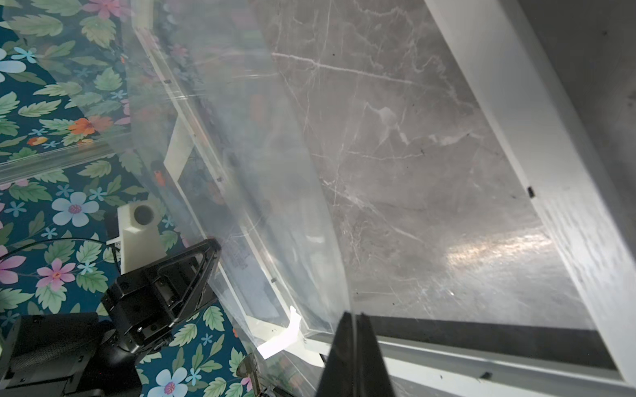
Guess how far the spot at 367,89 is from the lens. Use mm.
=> 163mm
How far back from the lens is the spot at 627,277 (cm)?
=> 9.3cm
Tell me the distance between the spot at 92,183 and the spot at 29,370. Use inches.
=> 28.0in
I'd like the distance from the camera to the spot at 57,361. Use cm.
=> 30.5cm
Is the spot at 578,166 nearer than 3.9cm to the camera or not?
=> No
